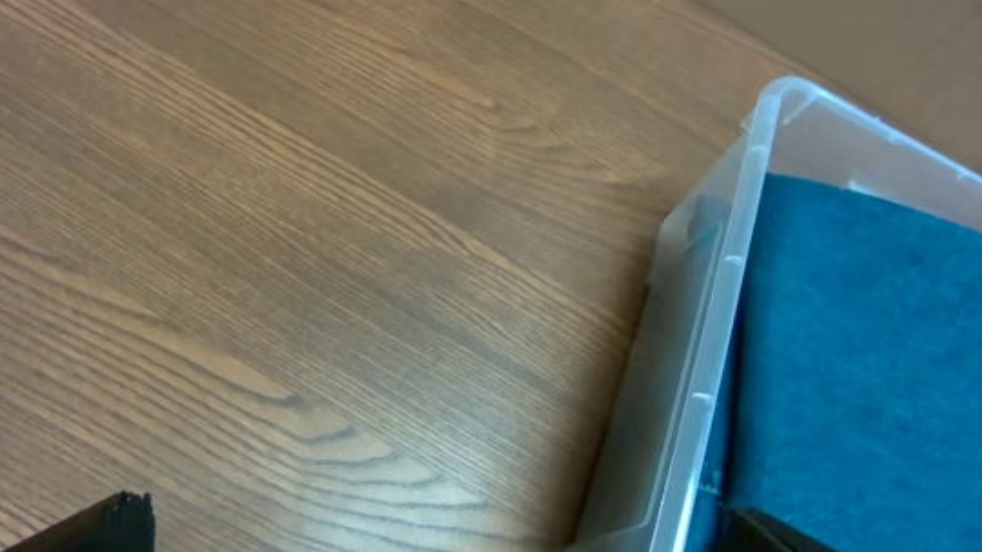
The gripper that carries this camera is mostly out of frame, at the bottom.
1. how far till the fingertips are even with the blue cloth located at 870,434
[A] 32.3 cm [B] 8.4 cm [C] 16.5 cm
C
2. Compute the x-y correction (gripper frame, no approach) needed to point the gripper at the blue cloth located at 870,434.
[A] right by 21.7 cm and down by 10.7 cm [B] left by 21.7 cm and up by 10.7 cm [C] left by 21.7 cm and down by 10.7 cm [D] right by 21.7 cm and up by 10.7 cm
A
